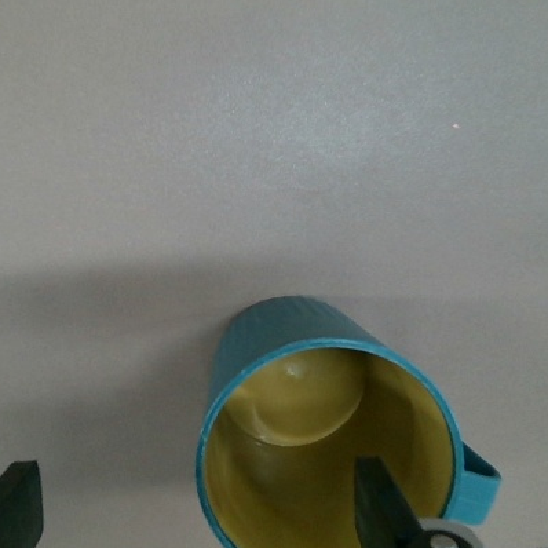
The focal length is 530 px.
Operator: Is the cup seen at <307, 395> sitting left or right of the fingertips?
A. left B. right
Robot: B
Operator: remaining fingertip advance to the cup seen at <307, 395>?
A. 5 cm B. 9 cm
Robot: B
